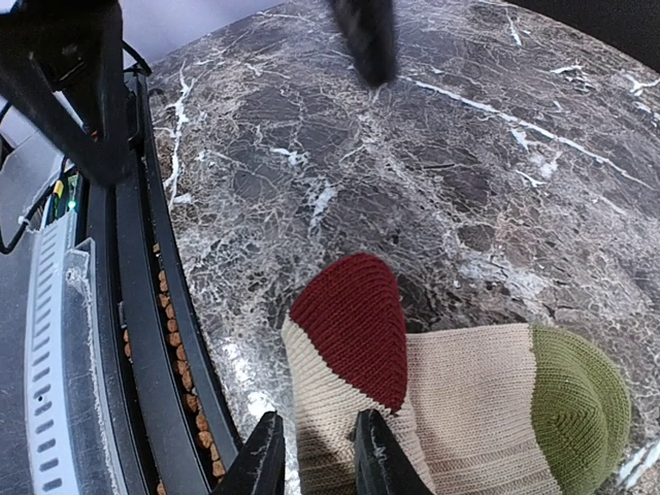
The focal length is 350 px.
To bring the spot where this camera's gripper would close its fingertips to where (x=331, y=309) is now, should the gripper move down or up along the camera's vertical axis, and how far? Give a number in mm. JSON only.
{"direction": "up", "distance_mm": 35}

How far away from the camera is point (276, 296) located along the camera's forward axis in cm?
15.4

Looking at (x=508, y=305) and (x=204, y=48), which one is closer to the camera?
(x=508, y=305)

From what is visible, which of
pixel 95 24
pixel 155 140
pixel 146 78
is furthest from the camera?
pixel 146 78

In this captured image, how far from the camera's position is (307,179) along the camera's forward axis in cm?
19.3

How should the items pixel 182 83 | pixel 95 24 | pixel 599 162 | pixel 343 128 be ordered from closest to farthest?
1. pixel 95 24
2. pixel 599 162
3. pixel 343 128
4. pixel 182 83

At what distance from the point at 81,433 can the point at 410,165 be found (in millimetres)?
217

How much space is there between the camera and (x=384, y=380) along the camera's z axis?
9.2 cm

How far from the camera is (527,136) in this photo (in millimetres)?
178

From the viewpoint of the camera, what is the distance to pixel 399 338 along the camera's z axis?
9.7 centimetres

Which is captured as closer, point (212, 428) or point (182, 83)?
point (212, 428)

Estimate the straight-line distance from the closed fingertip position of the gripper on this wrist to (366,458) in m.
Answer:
0.026

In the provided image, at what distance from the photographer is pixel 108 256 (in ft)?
0.645

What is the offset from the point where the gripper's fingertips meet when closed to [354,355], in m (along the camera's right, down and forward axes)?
(0.009, -0.022, 0.000)

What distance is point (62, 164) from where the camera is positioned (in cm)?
28.0

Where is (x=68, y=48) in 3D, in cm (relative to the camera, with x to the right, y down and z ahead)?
(-9.3, -7.3, 9.3)

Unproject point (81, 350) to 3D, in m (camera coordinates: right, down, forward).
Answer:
(-0.128, 0.054, 0.153)

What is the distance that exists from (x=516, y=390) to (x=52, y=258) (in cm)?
28.7

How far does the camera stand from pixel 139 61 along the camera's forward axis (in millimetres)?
416

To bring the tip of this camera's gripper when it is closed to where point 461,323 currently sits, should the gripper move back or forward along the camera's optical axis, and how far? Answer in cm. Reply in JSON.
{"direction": "forward", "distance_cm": 3.4}

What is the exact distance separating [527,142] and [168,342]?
221 mm

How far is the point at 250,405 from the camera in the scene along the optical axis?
12.7cm

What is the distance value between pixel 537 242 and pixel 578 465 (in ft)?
0.314

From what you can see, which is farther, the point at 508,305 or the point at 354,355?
the point at 508,305

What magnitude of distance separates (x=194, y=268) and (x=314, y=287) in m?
0.098

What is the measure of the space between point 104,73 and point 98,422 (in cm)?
14.8

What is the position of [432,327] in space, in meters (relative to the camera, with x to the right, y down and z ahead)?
(0.043, 0.031, 0.130)
